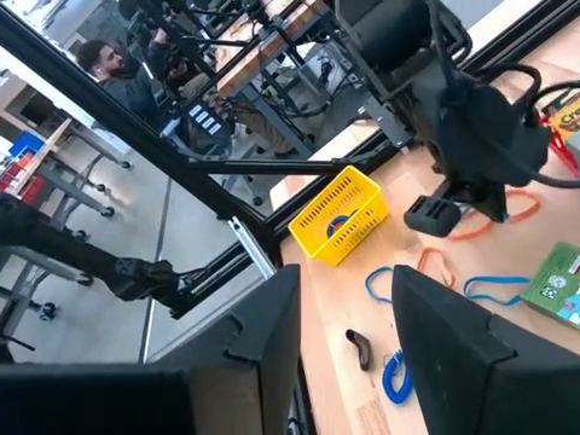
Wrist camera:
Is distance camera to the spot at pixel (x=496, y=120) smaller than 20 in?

yes

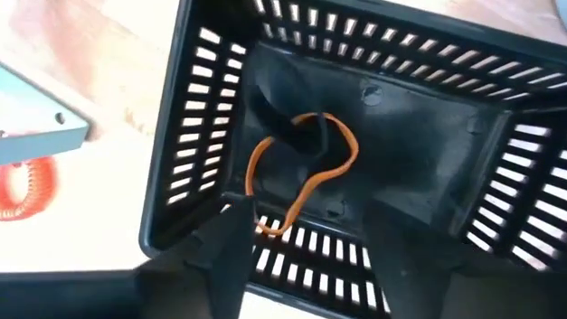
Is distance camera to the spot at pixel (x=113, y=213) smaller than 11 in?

yes

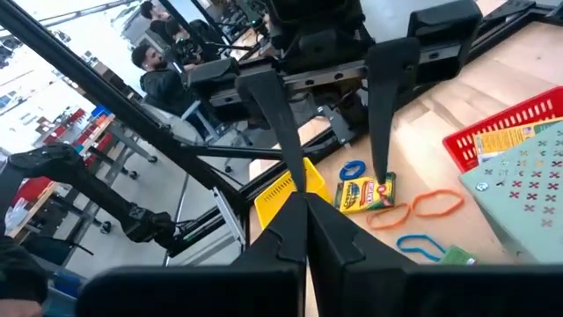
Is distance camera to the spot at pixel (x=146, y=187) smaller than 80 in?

no

